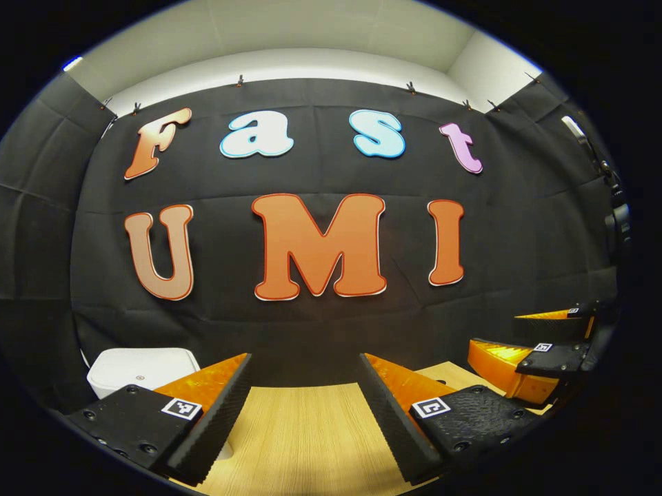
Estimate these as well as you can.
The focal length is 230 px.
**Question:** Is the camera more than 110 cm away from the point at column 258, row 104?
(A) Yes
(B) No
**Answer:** B

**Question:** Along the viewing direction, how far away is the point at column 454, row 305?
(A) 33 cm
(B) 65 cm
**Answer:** B

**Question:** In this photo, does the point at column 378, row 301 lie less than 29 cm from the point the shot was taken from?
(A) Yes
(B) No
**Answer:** B

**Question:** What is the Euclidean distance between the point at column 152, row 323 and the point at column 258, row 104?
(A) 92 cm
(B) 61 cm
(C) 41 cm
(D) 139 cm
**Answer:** A

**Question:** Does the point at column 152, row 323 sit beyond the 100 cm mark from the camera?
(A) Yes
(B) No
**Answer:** B

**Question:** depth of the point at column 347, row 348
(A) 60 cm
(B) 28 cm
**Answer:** A

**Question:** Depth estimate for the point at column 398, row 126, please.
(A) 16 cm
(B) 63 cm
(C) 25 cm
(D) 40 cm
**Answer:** B

